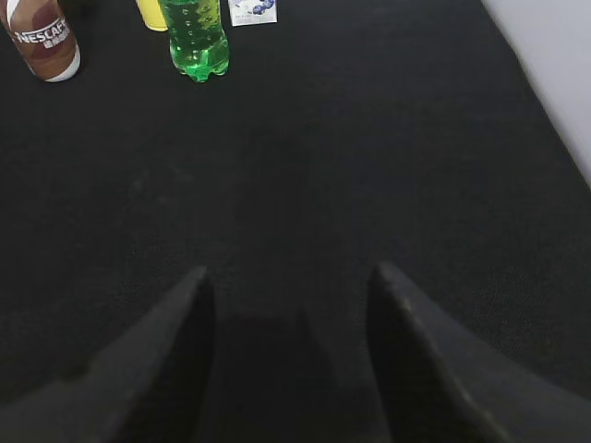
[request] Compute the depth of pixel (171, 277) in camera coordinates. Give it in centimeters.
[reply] Its depth is about 30.1 centimeters.
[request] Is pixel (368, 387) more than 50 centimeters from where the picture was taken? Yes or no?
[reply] No.
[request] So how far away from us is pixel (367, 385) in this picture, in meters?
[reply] Close to 0.262 meters.
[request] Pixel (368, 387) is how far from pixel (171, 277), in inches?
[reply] Roughly 5.6 inches in a straight line.
